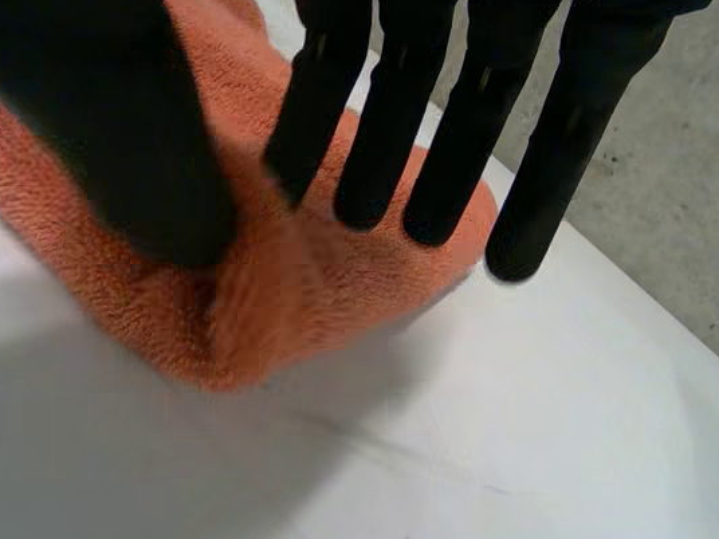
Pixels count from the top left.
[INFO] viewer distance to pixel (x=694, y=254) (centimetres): 53.8
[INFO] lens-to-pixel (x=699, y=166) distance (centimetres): 52.3
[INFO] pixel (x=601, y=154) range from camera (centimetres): 56.0
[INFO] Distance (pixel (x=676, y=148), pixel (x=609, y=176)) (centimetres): 6.4
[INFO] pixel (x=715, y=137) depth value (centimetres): 51.3
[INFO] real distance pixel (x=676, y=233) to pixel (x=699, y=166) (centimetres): 6.7
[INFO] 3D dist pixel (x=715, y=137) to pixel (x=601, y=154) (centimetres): 9.8
